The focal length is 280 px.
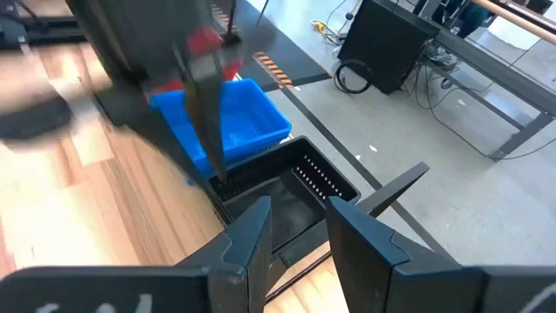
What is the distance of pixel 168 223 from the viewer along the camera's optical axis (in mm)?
368

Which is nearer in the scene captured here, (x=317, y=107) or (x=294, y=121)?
(x=294, y=121)

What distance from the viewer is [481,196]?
1.830 meters

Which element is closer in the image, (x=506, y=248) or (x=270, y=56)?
(x=506, y=248)

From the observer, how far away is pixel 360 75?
93.10 inches

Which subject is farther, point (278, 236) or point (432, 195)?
point (432, 195)

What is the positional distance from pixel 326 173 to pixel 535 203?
2.339 m

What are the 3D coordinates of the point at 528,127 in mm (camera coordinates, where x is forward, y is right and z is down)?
(2079, 1881, -231)

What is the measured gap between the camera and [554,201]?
6.539ft

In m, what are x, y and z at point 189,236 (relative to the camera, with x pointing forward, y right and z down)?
(0.364, -0.112, 0.102)

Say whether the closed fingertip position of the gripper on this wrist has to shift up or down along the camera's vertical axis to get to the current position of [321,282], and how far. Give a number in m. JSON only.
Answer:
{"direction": "down", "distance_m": 0.145}

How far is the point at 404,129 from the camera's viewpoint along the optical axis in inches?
82.32

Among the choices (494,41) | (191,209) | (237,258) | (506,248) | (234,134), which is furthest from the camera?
(494,41)

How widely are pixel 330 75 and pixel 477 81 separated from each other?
4.162 ft

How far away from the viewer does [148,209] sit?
373 millimetres

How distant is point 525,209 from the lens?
6.092 feet

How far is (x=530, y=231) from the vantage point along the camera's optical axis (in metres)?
1.734

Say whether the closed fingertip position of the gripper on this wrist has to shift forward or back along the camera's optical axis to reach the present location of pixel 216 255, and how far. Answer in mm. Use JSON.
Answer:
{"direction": "back", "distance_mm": 47}

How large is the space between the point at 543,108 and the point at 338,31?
1.764 meters

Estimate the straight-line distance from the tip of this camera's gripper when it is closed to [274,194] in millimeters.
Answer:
272

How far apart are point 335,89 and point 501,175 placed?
4.499 ft

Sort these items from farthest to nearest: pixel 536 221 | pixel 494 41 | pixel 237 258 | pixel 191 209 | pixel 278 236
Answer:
pixel 494 41, pixel 536 221, pixel 191 209, pixel 278 236, pixel 237 258

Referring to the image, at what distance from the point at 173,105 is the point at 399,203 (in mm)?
1535

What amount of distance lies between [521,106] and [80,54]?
9.588ft

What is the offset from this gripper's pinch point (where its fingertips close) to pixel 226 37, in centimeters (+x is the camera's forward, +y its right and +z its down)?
(9.5, -4.7, -10.6)

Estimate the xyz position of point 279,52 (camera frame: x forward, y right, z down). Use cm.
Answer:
(236.3, 2.6, -88.8)

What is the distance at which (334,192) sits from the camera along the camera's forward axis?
0.372 meters
